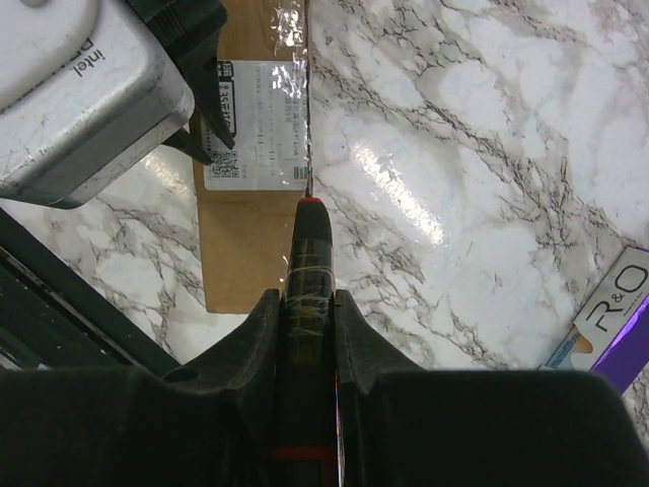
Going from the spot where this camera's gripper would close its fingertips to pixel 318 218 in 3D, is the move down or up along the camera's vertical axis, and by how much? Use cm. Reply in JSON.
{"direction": "up", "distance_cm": 3.1}

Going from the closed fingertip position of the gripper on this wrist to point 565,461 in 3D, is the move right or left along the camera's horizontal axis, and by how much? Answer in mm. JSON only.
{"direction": "right", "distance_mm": 24}

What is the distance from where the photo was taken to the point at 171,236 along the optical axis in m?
0.325

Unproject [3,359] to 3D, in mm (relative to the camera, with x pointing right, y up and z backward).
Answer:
(-279, -98, -339)

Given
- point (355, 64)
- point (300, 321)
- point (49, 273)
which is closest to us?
point (300, 321)

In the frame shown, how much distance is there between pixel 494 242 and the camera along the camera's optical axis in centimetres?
34.3

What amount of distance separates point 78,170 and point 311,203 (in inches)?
4.58

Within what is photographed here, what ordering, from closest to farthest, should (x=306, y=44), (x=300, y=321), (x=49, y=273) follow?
(x=300, y=321) → (x=306, y=44) → (x=49, y=273)

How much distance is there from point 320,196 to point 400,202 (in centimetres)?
6.6

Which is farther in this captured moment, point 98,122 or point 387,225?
point 387,225

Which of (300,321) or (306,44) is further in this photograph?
(306,44)

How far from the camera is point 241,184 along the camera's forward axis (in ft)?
0.803

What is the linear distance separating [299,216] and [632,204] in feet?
1.064

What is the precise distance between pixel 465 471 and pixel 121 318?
369mm

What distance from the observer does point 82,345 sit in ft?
1.129

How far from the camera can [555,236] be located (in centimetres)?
34.6

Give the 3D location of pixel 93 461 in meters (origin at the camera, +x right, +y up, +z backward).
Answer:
(-0.018, -0.016, -0.030)

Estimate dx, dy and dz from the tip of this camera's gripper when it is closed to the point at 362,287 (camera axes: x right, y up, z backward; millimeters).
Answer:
(37, -17, -196)

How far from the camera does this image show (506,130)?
1.053ft

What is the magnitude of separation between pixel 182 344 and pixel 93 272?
9.5 cm

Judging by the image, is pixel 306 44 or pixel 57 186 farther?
pixel 306 44

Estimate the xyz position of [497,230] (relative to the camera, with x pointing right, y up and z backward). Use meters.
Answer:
(0.146, 0.013, -0.341)

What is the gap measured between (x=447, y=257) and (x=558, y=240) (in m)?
0.100

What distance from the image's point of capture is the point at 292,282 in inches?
5.51

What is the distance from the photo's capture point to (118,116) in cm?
7.2

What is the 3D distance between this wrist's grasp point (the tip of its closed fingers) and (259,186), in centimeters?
11.7

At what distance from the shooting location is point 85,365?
349 millimetres
